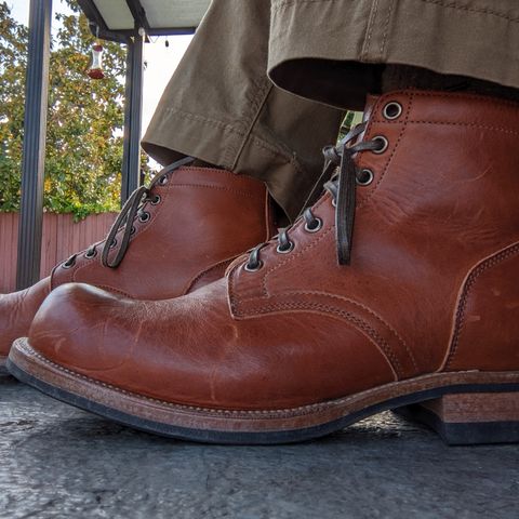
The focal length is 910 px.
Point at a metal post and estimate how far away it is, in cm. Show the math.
Location: (132, 118)
Opposite edges: (121, 204), (136, 31)
Size in the image = sqrt((136 - 121)**2 + (204 - 31)**2) = 174 px
True size ~ 85.7 cm
Distance from the camera = focal length * true size / size in the image = 910 * 85.7 / 174 = 448.2 cm
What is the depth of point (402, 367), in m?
1.356
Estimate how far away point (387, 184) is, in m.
1.369
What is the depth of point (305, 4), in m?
1.326
